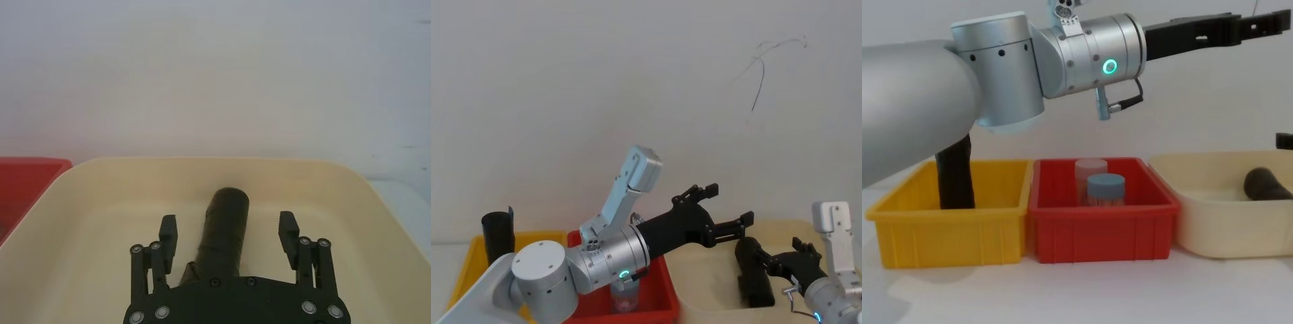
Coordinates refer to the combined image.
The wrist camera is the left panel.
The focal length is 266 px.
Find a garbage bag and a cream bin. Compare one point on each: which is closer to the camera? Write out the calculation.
Garbage bag: at (224, 202), depth ≈ 30.8 cm
Cream bin: at (100, 202), depth ≈ 34.2 cm
Comparison: 30.8 < 34.2
Answer: garbage bag
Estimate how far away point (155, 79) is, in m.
0.34
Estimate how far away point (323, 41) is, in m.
0.30
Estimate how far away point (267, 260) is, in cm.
30.0
